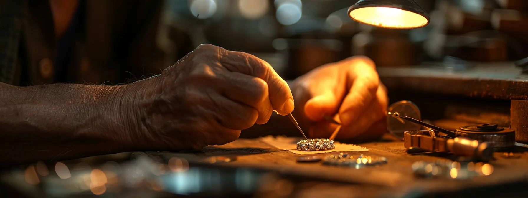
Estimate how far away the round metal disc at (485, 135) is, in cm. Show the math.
Endpoints: (457, 128), (514, 145)
Real size ≈ 3.9 cm
Size in pixels = √((514 − 457)² + (145 − 128)²) = 59 px
Focal length ≈ 900 px
Depth = focal length × real size ÷ size in pixels = 900 × 3.9 ÷ 59 = 59.5 cm
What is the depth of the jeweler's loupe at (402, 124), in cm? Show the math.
Endpoints: (402, 100), (402, 140)
Real size ≈ 3.0 cm
Size in pixels = 140 − 100 = 40 px
Depth = focal length × real size ÷ size in pixels = 900 × 3.0 ÷ 40 = 67.5 cm
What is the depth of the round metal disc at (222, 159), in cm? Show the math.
Endpoints: (203, 160), (237, 158)
Real size ≈ 2.2 cm
Size in pixels = √((237 − 203)² + (160 − 158)²) = 34 px
Depth = focal length × real size ÷ size in pixels = 900 × 2.2 ÷ 34 = 58.2 cm
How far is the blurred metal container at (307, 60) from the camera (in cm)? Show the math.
Endpoints: (273, 45), (342, 45)
Real size ≈ 10.1 cm
Size in pixels = 342 − 273 = 69 px
Depth = focal length × real size ÷ size in pixels = 900 × 10.1 ÷ 69 = 131.7 cm
